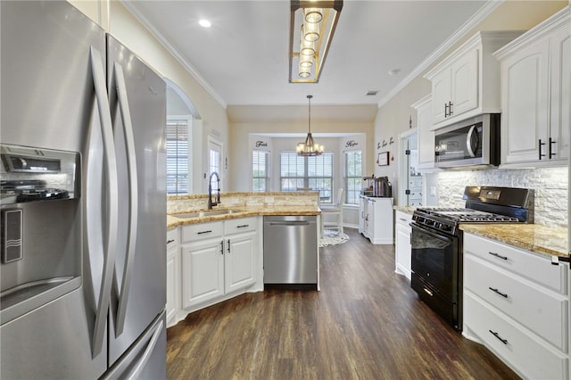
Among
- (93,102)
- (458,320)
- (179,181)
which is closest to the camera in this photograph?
(93,102)

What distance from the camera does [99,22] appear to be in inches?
42.0

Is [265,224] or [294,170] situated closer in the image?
[265,224]

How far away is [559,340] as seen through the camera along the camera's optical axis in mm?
1354

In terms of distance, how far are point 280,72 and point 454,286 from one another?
3703mm

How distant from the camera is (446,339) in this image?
80.8 inches

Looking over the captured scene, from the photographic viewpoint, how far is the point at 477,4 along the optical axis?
259 cm

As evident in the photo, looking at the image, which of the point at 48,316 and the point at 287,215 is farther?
the point at 287,215

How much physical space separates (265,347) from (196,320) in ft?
2.42

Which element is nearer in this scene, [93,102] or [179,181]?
[93,102]

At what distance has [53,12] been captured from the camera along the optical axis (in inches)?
25.2

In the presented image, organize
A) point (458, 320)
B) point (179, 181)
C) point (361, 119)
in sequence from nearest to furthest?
point (458, 320) < point (179, 181) < point (361, 119)

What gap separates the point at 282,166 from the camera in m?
7.84

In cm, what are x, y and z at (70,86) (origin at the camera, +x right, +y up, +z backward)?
(-55, 26, -68)

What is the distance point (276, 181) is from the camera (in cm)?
782

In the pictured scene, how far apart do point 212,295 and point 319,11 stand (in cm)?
261

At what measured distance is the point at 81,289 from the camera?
73cm

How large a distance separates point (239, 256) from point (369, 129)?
5050 mm

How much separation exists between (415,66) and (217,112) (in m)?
3.71

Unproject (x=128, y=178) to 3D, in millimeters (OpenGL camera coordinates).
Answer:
(-522, 37, -879)

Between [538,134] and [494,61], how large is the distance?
792 mm

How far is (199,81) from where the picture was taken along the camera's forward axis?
14.5ft

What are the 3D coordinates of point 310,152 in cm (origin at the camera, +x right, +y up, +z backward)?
(55, 82, -573)
